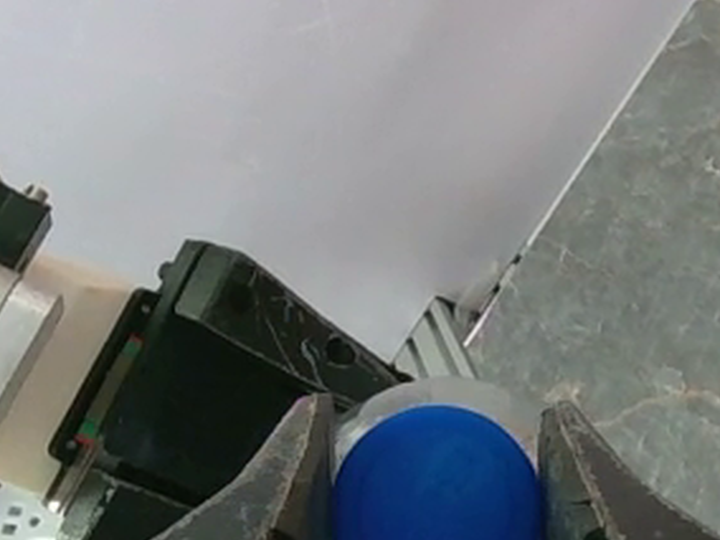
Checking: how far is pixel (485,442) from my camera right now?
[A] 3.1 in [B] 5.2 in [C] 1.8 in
[B]
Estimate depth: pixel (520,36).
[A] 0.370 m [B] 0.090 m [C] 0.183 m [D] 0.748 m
[D]
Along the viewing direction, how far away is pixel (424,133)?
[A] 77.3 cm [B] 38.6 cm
[A]
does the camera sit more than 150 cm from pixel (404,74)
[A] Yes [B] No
[B]
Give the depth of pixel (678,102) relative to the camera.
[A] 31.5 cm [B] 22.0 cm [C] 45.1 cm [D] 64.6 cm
[D]
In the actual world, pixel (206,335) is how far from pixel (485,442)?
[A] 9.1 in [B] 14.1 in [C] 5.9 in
[C]
